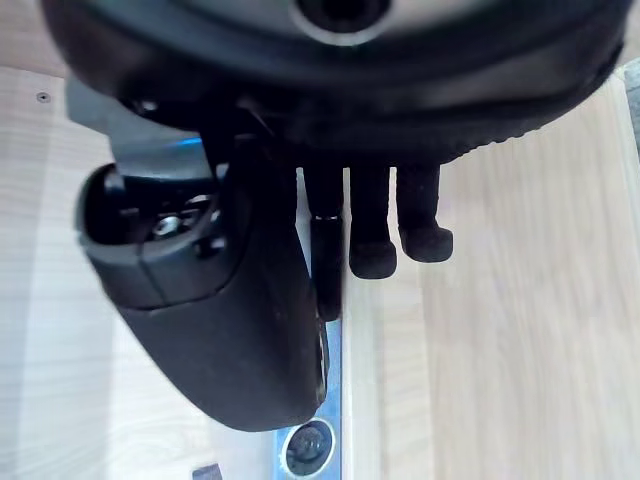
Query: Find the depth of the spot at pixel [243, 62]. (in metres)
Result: approximately 0.042 metres
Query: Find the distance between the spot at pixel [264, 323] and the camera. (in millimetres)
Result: approximately 61 millimetres
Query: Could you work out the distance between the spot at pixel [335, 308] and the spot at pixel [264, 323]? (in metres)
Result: approximately 0.067 metres
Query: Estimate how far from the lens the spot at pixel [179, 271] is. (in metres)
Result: approximately 0.047 metres
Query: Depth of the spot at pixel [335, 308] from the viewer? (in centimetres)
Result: approximately 12.5 centimetres
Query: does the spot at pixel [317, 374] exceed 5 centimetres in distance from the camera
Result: yep
